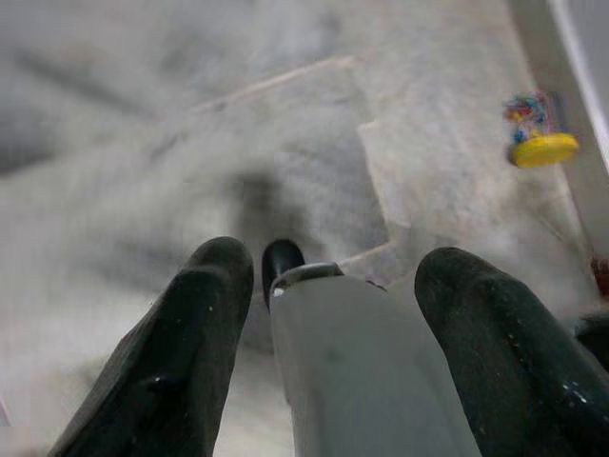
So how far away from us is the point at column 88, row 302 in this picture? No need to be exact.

0.61 m.

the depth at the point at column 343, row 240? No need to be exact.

0.64 m.

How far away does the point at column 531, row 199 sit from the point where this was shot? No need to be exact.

0.65 m.

